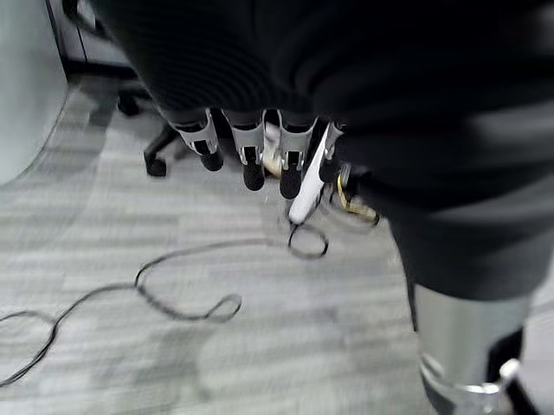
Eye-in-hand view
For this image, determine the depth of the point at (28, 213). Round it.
about 25in
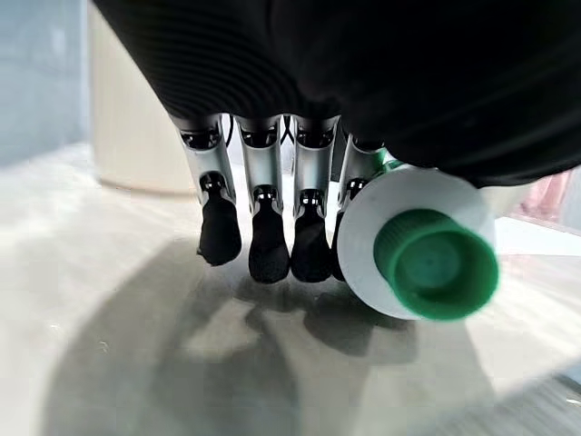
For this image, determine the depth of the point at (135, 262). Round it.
about 6in
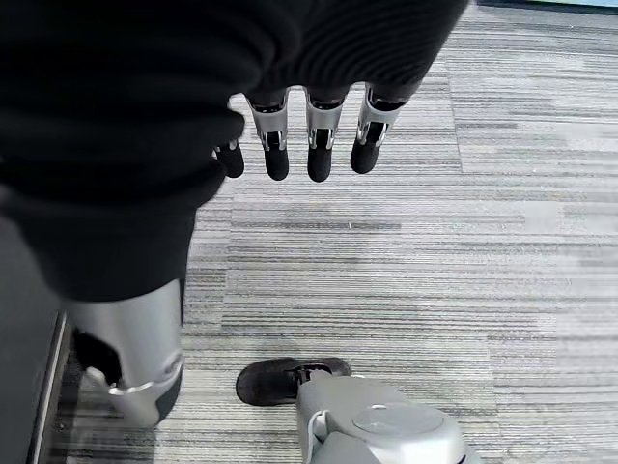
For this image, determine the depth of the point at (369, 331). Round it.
about 21in
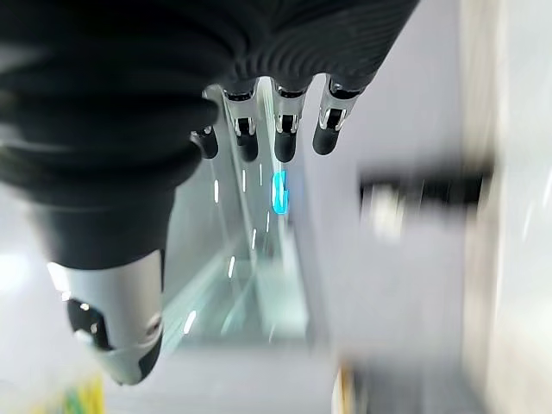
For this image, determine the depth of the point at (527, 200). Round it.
about 13in
